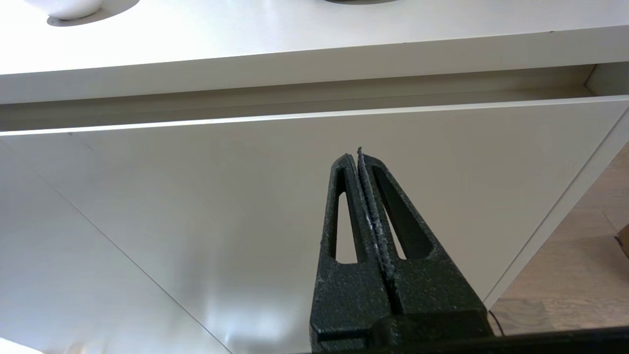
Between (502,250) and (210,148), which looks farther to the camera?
(502,250)

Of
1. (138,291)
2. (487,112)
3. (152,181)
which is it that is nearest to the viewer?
(487,112)

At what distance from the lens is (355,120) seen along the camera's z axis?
25.4cm

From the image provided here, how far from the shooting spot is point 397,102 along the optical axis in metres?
0.258

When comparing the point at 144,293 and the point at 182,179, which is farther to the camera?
the point at 144,293

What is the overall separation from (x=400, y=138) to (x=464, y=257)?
0.213m

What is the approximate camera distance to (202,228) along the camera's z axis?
1.240 feet

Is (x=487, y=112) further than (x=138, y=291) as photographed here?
No

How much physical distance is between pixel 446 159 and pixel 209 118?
20.8 centimetres

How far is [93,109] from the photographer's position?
28.3 centimetres

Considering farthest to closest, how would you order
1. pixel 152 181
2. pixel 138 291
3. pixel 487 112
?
pixel 138 291, pixel 152 181, pixel 487 112

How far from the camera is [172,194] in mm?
335

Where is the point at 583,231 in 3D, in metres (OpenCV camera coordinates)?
(0.974, 0.189, 1.140)

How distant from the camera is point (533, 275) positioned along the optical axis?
105.6 cm

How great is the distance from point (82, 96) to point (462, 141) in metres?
0.319

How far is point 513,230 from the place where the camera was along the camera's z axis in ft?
1.137

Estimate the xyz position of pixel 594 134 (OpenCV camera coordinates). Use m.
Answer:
(0.226, -0.037, 0.254)

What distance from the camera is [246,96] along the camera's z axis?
0.266 m

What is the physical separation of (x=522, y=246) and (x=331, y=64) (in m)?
0.314

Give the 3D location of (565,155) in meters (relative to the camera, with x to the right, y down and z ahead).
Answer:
(0.215, -0.021, 0.269)

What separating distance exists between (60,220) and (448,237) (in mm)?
466

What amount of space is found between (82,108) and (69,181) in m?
0.094

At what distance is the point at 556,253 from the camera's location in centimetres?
109.6
